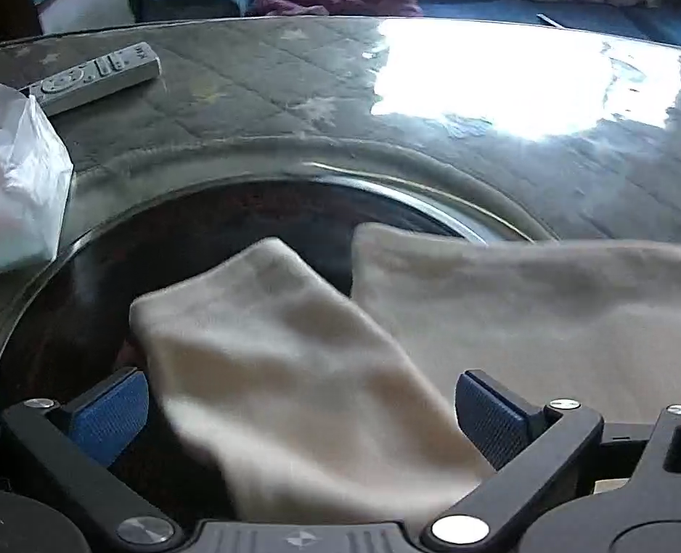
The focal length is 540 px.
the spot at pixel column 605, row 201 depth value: 0.26 metres.
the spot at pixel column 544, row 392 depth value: 0.18 metres.
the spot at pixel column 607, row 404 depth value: 0.17 metres.
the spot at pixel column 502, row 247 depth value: 0.23 metres.
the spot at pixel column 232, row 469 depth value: 0.13 metres.
